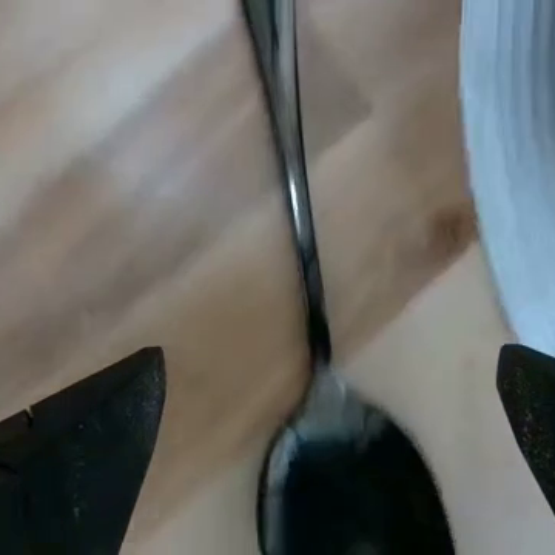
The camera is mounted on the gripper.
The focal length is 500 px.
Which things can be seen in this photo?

A spoon, a wood-grain surface, a pale curved object, two black gripper tips

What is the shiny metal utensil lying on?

The spoon is lying on a brown wood-grain surface.

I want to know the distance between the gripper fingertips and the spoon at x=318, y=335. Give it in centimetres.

1.6 centimeters

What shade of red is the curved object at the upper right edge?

It isn't red; it is a pale bluish white.

